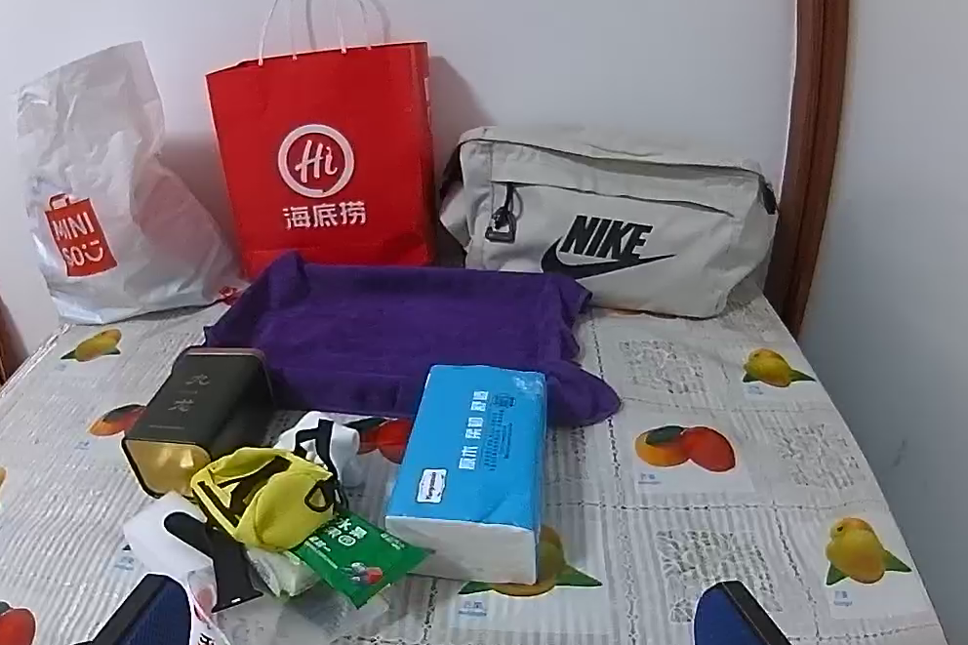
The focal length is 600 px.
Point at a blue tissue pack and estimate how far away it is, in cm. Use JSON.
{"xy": [469, 479], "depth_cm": 35.8}
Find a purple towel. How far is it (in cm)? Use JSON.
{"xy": [350, 339], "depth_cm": 59.9}
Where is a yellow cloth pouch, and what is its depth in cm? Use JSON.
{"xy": [269, 497], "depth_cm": 33.2}
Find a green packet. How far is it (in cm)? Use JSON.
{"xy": [356, 558], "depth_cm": 33.0}
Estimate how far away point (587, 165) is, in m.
0.586
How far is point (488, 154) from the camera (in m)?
0.605
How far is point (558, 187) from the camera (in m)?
0.589
